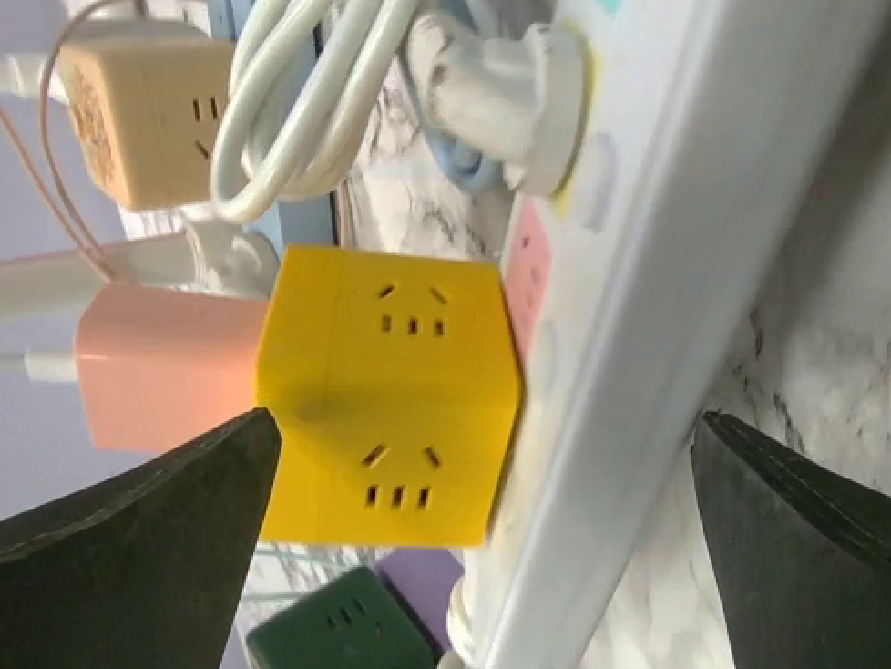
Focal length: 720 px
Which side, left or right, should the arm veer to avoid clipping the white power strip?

Left.

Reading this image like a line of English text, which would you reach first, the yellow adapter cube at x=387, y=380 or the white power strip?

The yellow adapter cube.

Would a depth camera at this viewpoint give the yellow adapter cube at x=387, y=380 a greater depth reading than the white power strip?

Yes.

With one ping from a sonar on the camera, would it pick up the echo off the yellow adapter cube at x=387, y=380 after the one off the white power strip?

Yes.

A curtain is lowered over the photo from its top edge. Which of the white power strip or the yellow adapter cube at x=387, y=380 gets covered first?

The white power strip.

